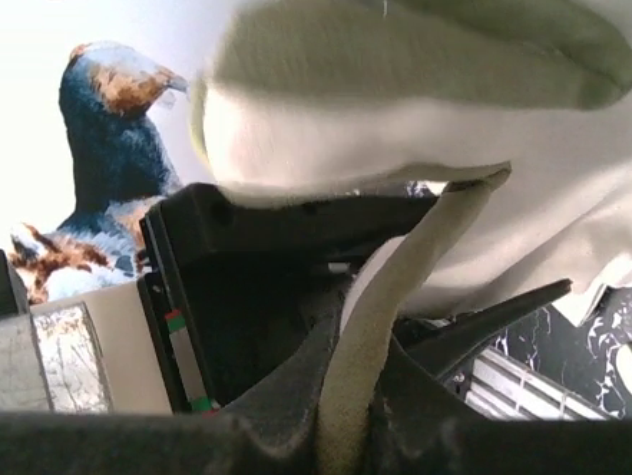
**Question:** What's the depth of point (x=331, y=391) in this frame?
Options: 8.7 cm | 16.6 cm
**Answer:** 8.7 cm

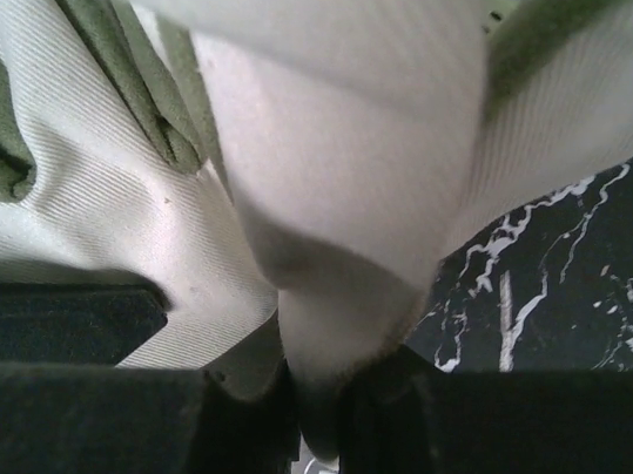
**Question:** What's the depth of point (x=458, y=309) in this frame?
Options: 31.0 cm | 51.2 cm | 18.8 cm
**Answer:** 31.0 cm

